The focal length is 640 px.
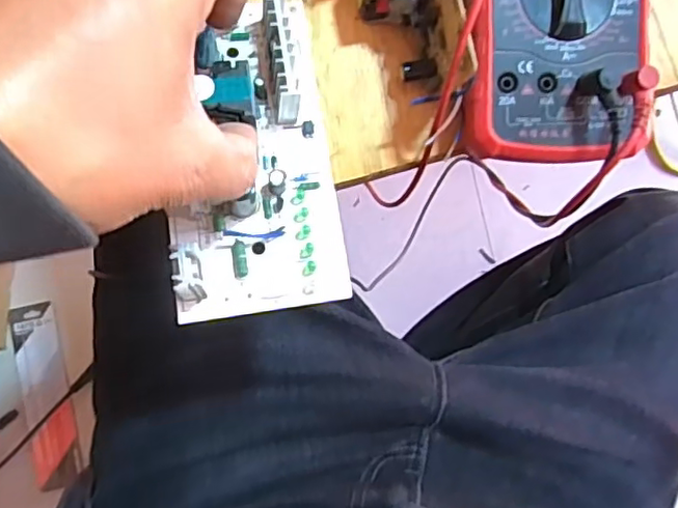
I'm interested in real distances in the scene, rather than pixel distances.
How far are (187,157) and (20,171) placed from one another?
0.176ft

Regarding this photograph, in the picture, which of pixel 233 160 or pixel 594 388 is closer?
pixel 233 160

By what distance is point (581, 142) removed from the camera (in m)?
0.289

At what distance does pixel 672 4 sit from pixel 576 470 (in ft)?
0.993

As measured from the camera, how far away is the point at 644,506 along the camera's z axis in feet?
1.487

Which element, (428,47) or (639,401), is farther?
(639,401)

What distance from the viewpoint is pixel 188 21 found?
184 mm

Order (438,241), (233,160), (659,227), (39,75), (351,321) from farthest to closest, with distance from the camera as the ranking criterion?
(438,241), (659,227), (351,321), (233,160), (39,75)

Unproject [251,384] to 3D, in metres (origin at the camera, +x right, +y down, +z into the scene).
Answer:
(-0.053, 0.079, 0.402)

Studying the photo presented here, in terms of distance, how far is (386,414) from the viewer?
1.398 feet

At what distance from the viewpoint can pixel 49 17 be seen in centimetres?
16.0

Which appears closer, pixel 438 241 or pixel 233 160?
pixel 233 160

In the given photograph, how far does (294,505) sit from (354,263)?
0.494 m

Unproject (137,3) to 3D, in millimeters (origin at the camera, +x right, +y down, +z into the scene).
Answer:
(-54, -67, 168)

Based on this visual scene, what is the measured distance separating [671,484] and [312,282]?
0.348 metres

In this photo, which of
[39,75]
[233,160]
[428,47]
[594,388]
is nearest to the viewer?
[39,75]

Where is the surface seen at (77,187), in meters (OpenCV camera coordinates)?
(-0.069, -0.018, 0.172)

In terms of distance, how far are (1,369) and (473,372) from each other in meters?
0.655

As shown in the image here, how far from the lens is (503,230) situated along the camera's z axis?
88.0cm

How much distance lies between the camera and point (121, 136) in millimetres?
175

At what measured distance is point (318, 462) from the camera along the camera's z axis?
416 millimetres

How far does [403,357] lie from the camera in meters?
0.435

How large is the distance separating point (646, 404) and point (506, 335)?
0.364 ft
